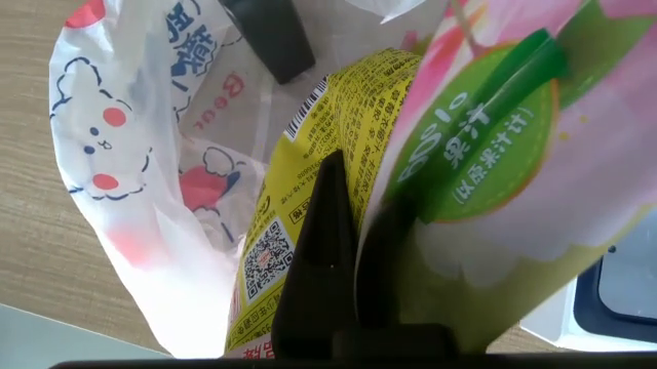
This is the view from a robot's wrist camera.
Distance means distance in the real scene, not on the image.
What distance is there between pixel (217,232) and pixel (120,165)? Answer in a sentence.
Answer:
I'd say 3.6 inches.
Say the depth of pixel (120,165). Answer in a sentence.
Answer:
That's 7.3 inches.
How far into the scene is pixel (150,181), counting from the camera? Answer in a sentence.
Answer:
It's 7.8 inches away.
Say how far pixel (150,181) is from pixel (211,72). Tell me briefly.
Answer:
Around 4.6 inches.
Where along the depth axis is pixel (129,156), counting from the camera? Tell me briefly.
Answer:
Somewhere near 7.6 inches.
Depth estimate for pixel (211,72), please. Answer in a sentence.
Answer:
Pixel (211,72) sits about 10.7 inches away.
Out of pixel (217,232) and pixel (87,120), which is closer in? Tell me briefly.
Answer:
Going with pixel (87,120).
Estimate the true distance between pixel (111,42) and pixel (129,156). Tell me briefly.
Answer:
Looks like 2.5 inches.
